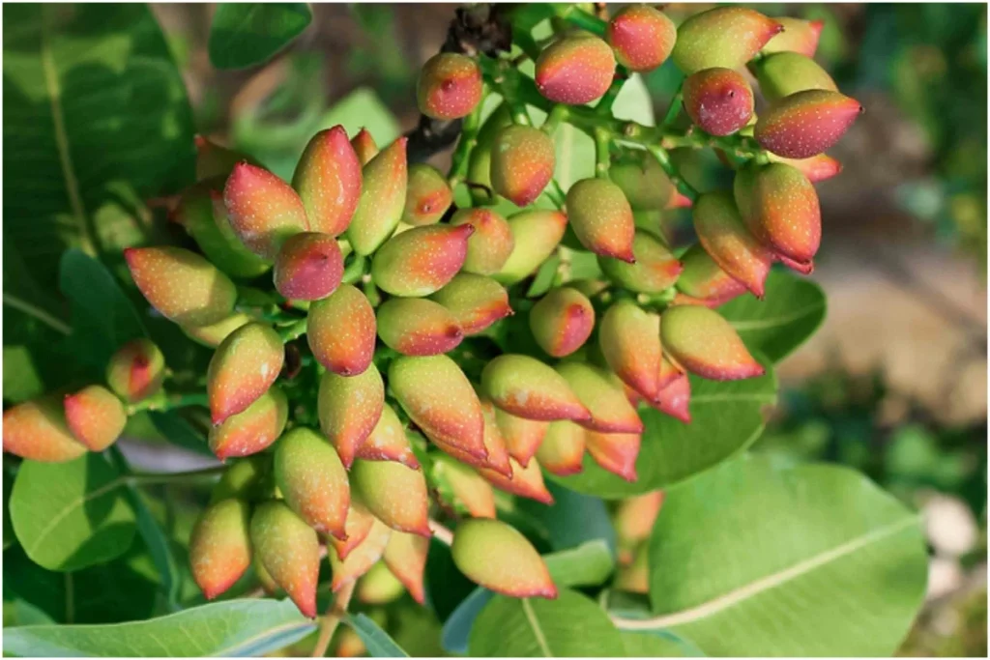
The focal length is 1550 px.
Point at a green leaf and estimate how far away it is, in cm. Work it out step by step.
Position in the image: (691, 441)
Edge pixels: (580, 492), (776, 387)
Apparent size = √((776 − 580)² + (492 − 387)²) = 222 px
Actual size ≈ 4.7 cm
Distance = focal length × actual size ÷ apparent size = 1550 × 4.7 ÷ 222 = 32.8 cm
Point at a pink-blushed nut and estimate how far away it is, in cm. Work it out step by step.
Position in the image: (380, 199)
Edge pixels: (362, 254), (400, 137)
Apparent size = √((400 − 362)² + (254 − 137)²) = 123 px
Actual size ≈ 2.1 cm
Distance = focal length × actual size ÷ apparent size = 1550 × 2.1 ÷ 123 = 26.5 cm
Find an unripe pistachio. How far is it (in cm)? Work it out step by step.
Position in the image: (287, 552)
Edge pixels: (265, 502), (315, 616)
Apparent size = √((315 − 265)² + (616 − 502)²) = 124 px
Actual size ≈ 2.2 cm
Distance = focal length × actual size ÷ apparent size = 1550 × 2.2 ÷ 124 = 27.5 cm
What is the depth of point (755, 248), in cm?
27.3
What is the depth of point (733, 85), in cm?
26.0
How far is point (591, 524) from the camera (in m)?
0.358
